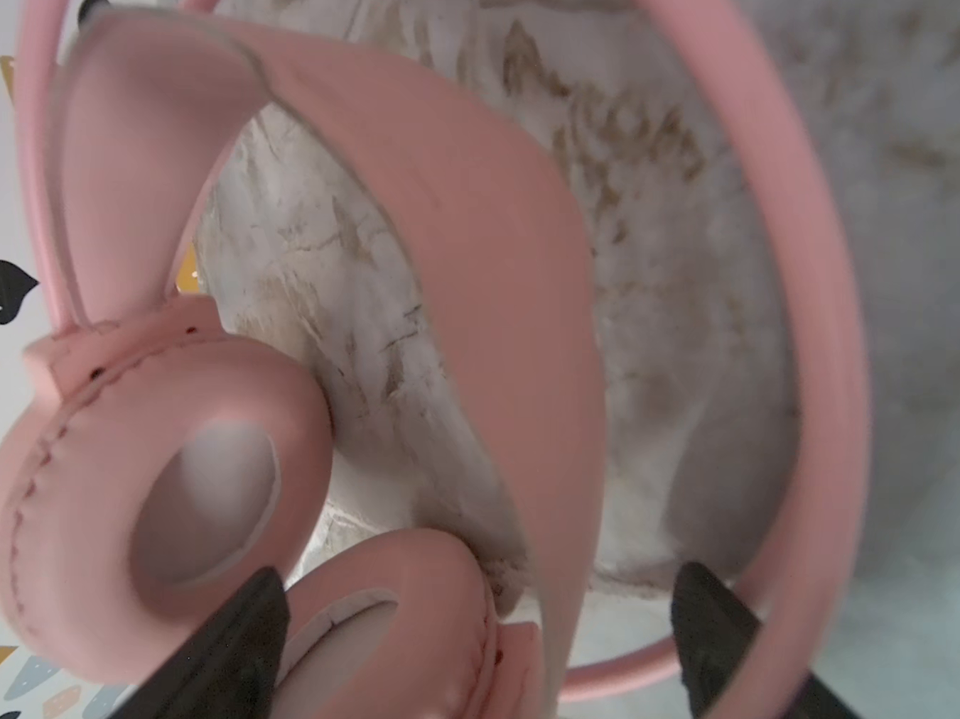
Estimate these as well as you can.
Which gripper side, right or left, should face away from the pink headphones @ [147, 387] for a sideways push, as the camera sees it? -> Right
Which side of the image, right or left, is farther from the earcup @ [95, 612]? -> Right
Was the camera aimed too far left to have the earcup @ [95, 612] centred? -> No
